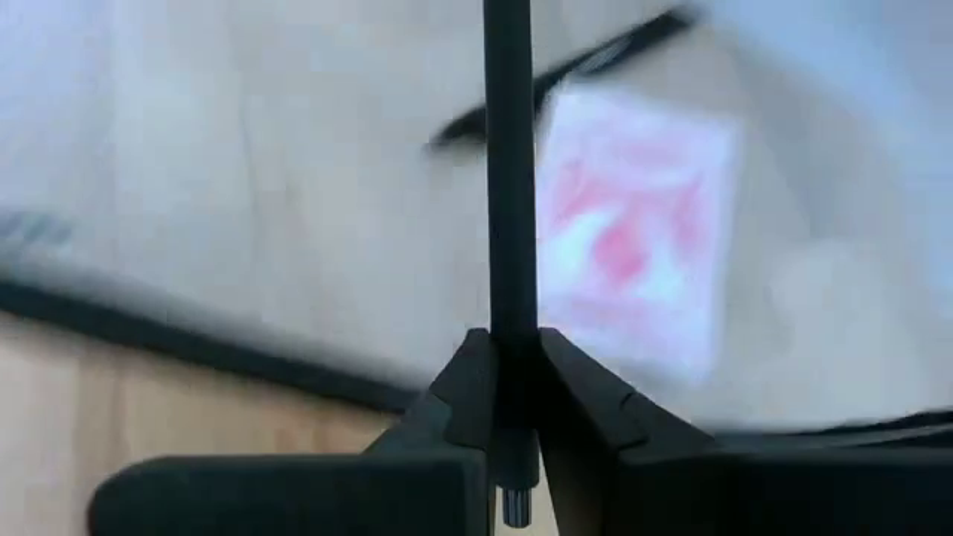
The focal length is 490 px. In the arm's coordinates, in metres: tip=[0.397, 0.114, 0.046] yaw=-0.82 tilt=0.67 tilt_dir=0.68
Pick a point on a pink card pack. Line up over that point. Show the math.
Pink card pack: pixel (633, 170)
Going straight down, the gripper lands at: (496, 375)
Gap right in the image ≈ 0.054 m
Gap up in the image ≈ 0.077 m
Image right, in the arm's axes = (cos(yaw), sin(yaw)) = (cos(-0.82), sin(-0.82)) = (0.682, -0.731)
Image up, in the arm's axes = (-sin(yaw), cos(yaw)) = (0.731, 0.682)
Move = gap right × image right + gap up × image up = 0.054 × (0.682, -0.731) + 0.077 × (0.731, 0.682) = (0.093, 0.013) m
Goal = tip + move = (0.397, 0.114) + (0.093, 0.013) = (0.490, 0.127) m
Length of the move = √(0.093² + 0.013²) = 0.094 m
Lined up to begin with (within 0.02 m)? 0.094 ≥ 0.02, so no
